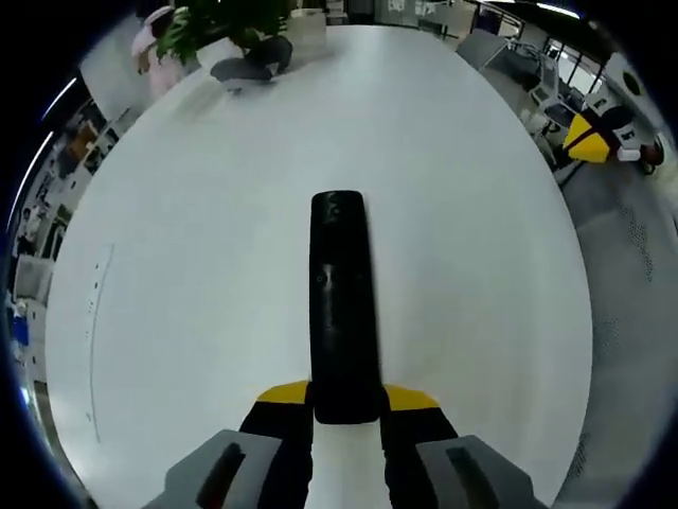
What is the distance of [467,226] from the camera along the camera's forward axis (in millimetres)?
160

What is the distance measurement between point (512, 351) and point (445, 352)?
0.189 feet

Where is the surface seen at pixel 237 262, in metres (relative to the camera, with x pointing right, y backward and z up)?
(-0.085, -0.155, 0.007)

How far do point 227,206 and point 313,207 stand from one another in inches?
3.43

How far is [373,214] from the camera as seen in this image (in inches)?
6.49

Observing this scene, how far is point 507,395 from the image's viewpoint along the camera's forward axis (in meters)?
0.114

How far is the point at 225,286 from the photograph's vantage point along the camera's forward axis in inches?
5.85

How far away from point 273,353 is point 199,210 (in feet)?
0.504

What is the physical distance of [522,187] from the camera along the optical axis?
0.177 meters

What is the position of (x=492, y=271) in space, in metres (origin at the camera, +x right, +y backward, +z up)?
(0.108, -0.146, 0.000)

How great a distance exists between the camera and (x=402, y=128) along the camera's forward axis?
20.4cm

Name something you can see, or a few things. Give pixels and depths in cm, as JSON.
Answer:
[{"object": "remote control", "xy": [341, 308], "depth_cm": 13.0}, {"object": "desk", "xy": [191, 276], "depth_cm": 15.2}]

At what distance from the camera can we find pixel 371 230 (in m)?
0.160

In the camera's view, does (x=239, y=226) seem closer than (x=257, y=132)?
Yes

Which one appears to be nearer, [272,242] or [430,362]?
[430,362]

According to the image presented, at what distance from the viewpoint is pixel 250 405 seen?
0.393 ft

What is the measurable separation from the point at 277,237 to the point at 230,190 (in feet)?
0.263

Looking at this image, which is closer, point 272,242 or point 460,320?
point 460,320
